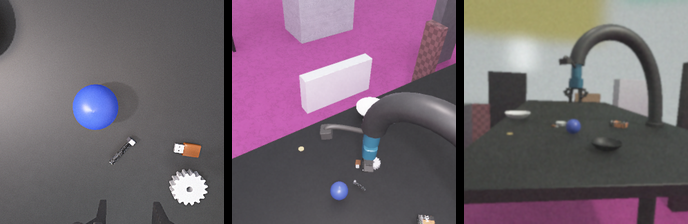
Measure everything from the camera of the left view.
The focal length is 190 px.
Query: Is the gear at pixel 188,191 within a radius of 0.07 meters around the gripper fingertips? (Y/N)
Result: N.
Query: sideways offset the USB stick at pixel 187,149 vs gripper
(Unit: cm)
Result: 9.0 centimeters to the right.
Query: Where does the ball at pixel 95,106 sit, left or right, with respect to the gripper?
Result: Left.
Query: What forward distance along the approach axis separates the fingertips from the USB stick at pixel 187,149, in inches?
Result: 4.1 inches.
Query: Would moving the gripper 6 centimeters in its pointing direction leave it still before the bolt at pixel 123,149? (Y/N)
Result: Y.
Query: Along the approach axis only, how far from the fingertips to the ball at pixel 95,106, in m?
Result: 0.061 meters.
